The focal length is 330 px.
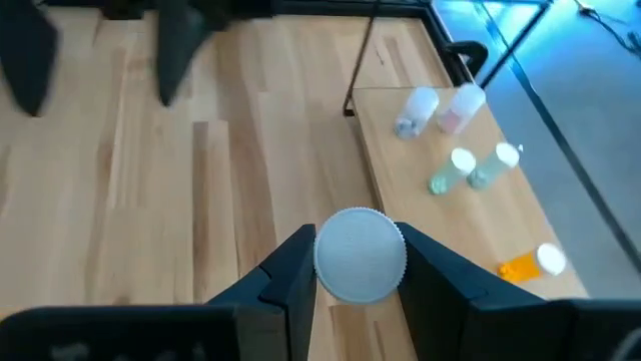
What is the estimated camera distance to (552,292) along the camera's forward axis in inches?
13.43

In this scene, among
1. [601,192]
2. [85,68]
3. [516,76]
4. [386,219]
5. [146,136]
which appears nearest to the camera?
[386,219]

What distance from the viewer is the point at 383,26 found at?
1.908 feet

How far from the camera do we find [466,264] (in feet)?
0.243

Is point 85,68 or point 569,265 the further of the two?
point 85,68

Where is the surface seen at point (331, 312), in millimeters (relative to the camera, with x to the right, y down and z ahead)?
(5, 136, 335)

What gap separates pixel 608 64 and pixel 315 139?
276.6 cm

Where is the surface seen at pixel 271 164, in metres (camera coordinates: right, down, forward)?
(-0.068, -0.020, 0.406)

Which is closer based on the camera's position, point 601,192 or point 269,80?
point 269,80

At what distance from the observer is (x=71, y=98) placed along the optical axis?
40.0 cm

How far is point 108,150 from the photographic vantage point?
1.235ft

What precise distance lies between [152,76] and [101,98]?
0.227 feet

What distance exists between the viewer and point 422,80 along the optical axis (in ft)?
1.740

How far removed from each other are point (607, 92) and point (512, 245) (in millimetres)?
2443

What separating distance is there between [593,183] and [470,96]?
70.59 inches

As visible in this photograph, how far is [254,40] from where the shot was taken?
0.507m

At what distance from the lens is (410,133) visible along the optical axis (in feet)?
1.299

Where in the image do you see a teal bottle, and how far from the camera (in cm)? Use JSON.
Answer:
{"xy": [361, 255], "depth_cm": 8.8}
